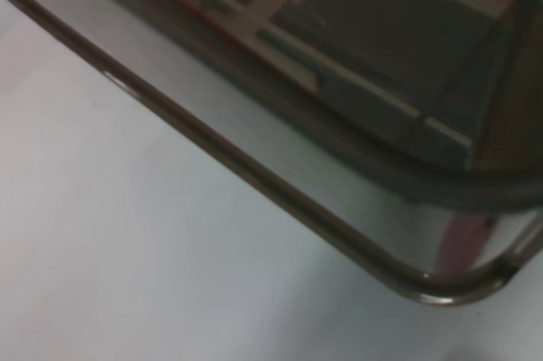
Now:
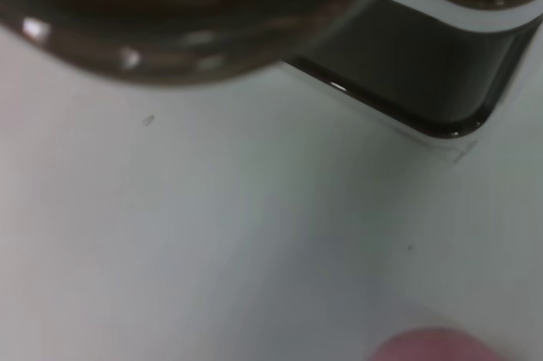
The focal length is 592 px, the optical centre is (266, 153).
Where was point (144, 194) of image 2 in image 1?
[270, 250]
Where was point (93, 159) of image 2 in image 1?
[232, 220]
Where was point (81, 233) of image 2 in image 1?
[221, 276]
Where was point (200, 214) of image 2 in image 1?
[312, 270]
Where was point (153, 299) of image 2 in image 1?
[273, 332]
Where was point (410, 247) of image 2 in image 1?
[476, 312]
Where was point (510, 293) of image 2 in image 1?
out of view
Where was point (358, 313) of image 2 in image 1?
[431, 359]
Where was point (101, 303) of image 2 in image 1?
[234, 331]
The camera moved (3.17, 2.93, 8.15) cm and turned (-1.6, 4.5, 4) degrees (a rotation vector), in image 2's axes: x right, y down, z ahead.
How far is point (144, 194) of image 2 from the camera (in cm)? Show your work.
Same point in image 1: (270, 250)
Lens distortion: small
Corrected for the turn = (270, 250) rotated by (1.6, -4.5, -4) degrees = (230, 234)
Disparity in x = 230 - 144 = 86 px
Pixels from centre = 230 - 266 = -36 px
Depth = (focal length * move right - pixels from centre * move ahead) / disparity = (592 * 3.17 - (-36) * 8.15) / 86 = (1876.64 - (-293.4)) / 86 = 2170.04 / 86 = 25.2 cm
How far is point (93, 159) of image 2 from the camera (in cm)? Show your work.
Same point in image 1: (232, 220)
Lens distortion: small
Corrected for the turn = (232, 220) rotated by (1.6, -4.5, -4) degrees = (189, 208)
Disparity in x = 189 - 93 = 96 px
Pixels from centre = 189 - 266 = -77 px
Depth = (focal length * move right - pixels from centre * move ahead) / disparity = (592 * 3.17 - (-77) * 8.15) / 96 = (1876.64 - (-627.55)) / 96 = 2504.19 / 96 = 26.1 cm
